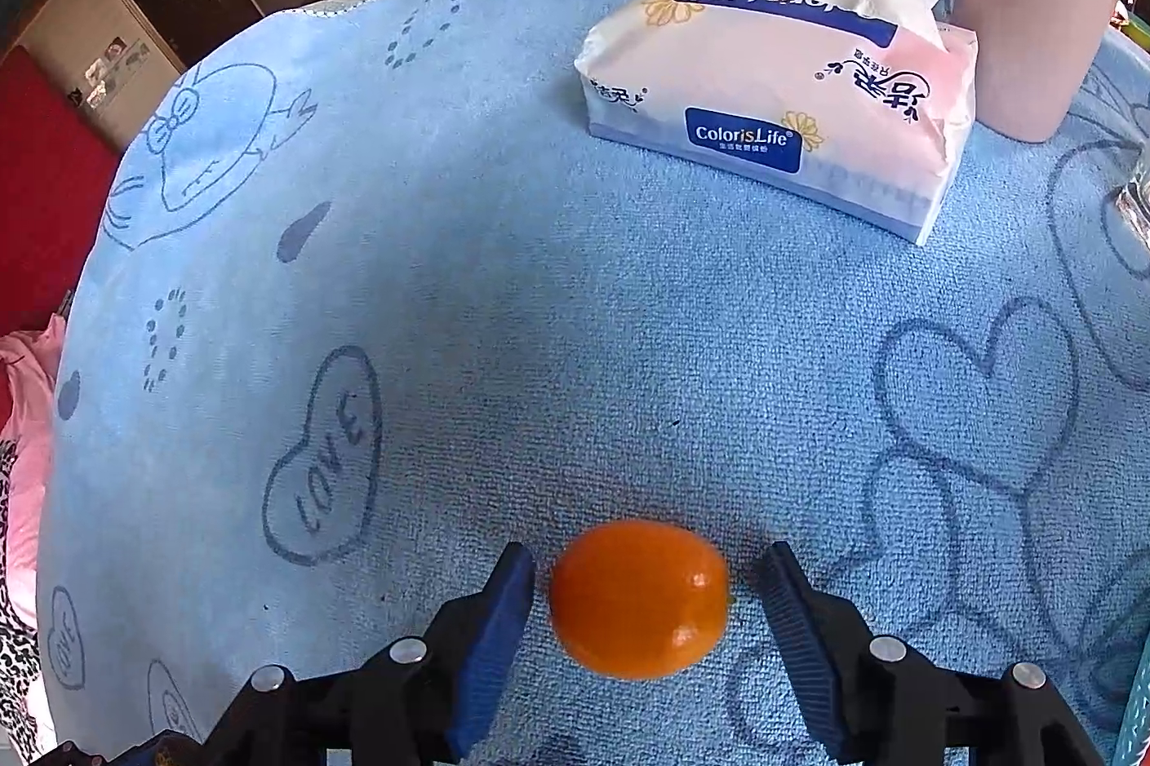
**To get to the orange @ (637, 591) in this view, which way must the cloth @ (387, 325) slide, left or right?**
right

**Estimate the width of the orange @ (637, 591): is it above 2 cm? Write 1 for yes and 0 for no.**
1

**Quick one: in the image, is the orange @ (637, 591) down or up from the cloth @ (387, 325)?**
down

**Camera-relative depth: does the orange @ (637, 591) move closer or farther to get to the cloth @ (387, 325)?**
farther

